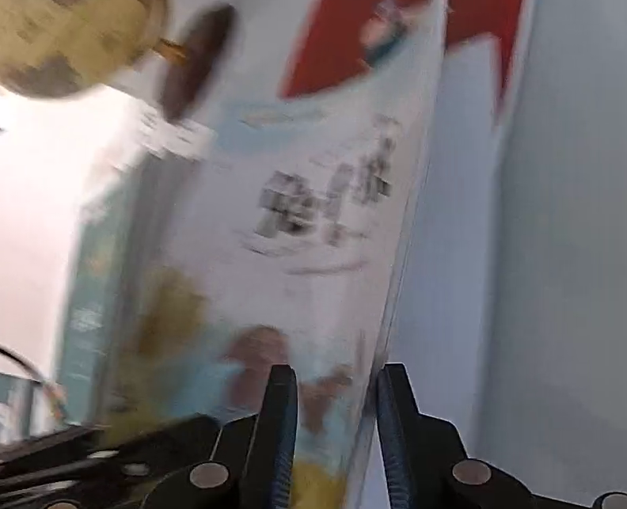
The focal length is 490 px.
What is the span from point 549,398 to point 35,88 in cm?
43.9

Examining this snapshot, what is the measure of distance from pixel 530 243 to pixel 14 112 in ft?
6.34

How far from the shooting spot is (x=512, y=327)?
0.466 feet

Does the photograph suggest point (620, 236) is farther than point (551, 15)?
No

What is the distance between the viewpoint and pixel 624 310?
0.375 ft

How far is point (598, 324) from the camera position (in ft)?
0.39

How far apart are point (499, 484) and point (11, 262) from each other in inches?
71.11

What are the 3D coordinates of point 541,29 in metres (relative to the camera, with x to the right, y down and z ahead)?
(0.087, -0.087, 0.158)

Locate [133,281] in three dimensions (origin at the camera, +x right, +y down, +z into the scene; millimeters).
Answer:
(-123, 18, 318)

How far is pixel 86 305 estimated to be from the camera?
37.1 centimetres

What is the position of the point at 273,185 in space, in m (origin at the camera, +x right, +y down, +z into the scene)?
(-0.019, -0.033, 0.235)

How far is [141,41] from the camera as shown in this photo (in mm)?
403

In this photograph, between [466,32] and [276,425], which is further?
[466,32]

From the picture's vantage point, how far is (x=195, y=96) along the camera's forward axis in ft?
1.43

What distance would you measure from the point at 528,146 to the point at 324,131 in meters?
0.10

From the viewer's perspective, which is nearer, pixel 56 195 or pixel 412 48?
pixel 412 48

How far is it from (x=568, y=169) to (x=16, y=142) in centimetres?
189.6

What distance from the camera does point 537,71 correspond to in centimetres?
15.7

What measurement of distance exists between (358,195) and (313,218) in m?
0.03

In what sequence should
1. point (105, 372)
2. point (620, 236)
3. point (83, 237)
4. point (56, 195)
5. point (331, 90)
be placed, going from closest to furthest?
point (620, 236), point (331, 90), point (105, 372), point (83, 237), point (56, 195)

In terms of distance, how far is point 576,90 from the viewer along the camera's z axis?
0.14m

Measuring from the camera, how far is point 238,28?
16.43 inches

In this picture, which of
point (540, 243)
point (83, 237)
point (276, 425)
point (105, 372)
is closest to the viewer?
point (276, 425)
